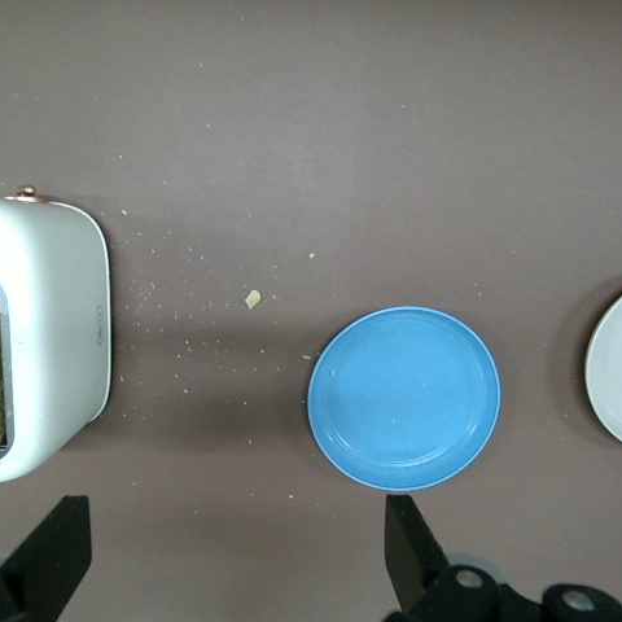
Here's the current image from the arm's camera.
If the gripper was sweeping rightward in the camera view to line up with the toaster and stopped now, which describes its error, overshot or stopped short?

overshot

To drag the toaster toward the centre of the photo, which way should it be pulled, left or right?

right

